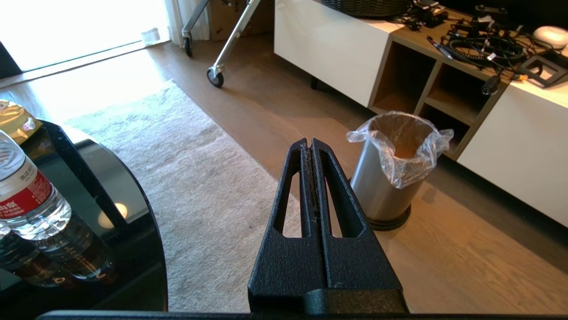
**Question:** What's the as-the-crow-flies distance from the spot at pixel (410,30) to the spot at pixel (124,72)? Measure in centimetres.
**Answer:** 137.8 centimetres.

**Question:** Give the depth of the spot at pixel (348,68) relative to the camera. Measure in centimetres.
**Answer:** 116.7 centimetres.

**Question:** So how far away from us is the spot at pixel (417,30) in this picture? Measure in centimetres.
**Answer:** 96.5 centimetres.

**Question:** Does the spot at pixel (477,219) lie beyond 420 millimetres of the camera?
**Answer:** Yes.

